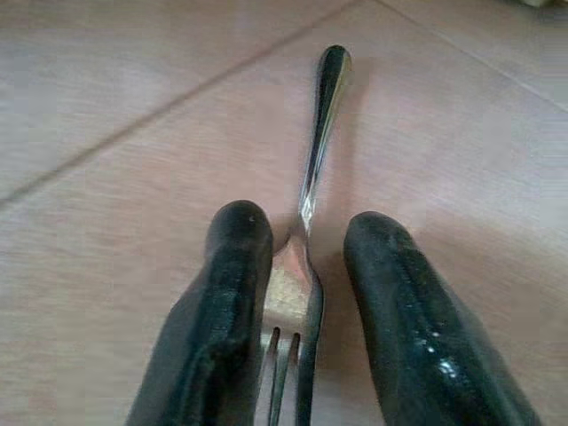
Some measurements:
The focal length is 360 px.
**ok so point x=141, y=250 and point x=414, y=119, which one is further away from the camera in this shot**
point x=414, y=119

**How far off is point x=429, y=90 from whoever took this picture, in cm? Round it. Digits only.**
18

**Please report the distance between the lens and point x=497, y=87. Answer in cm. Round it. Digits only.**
20

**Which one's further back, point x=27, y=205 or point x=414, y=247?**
point x=27, y=205

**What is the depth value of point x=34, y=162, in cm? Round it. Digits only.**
12

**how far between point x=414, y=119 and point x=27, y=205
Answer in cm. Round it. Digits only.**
16

